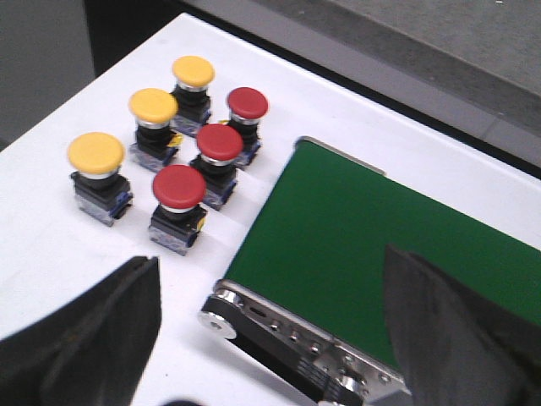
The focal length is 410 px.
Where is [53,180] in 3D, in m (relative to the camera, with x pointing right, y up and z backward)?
(-0.190, 0.003, -0.365)

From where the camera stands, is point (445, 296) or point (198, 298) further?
point (198, 298)

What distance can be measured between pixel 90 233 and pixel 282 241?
16.3 centimetres

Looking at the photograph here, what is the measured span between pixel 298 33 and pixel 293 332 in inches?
15.00

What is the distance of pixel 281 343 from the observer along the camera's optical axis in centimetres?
26.1

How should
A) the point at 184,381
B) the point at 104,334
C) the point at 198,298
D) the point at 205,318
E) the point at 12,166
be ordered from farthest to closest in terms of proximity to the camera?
the point at 12,166
the point at 198,298
the point at 184,381
the point at 205,318
the point at 104,334

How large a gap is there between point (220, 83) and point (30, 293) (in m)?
0.294

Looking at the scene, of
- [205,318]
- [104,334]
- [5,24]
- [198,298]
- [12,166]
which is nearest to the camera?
[104,334]

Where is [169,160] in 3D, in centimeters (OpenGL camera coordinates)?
(-9.5, 2.2, -38.8)

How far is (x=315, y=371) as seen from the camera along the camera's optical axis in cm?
26.6

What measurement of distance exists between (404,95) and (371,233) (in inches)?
10.37

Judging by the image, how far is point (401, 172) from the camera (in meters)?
0.462

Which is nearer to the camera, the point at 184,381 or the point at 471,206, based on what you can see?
the point at 184,381

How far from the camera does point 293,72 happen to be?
53.2cm

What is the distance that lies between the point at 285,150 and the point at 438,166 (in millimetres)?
182

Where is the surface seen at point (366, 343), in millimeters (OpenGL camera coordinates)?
(60, -101, -263)

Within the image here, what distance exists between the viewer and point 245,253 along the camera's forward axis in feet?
0.934

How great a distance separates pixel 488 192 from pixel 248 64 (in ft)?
1.051

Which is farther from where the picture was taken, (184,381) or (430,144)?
(430,144)

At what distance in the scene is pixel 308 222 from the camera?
0.311m

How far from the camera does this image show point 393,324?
0.116 meters

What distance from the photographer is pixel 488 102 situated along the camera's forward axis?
469 mm

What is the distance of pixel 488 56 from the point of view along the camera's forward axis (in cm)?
46.4
